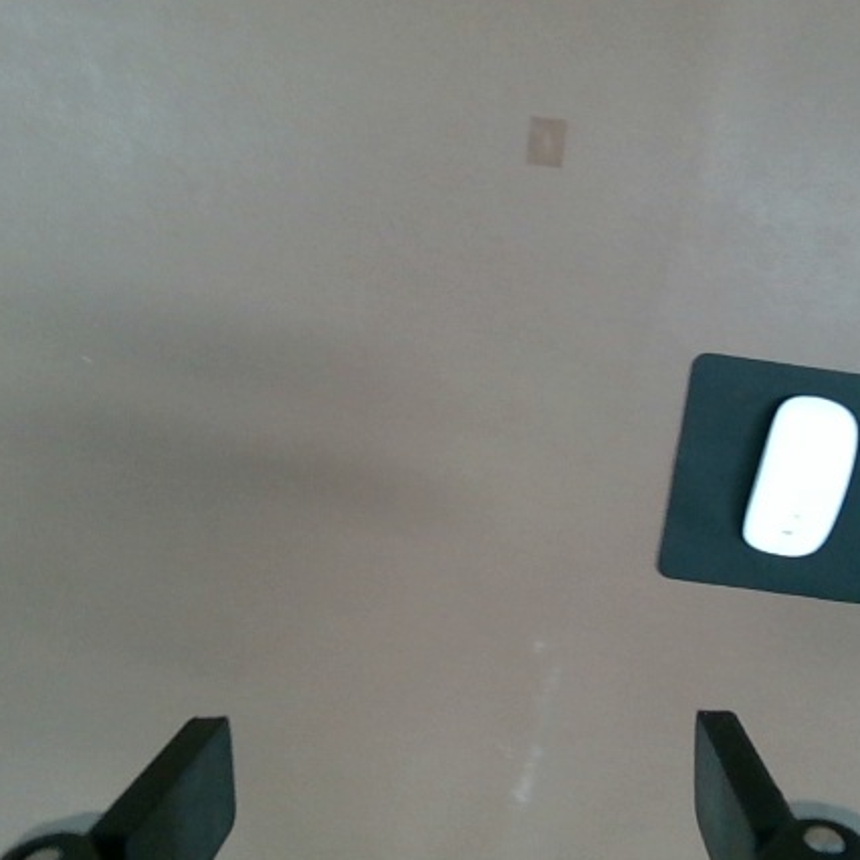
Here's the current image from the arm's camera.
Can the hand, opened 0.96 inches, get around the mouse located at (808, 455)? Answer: No.
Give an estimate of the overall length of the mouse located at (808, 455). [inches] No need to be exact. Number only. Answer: 4
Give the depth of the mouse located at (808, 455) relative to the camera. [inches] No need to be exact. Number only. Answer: 20
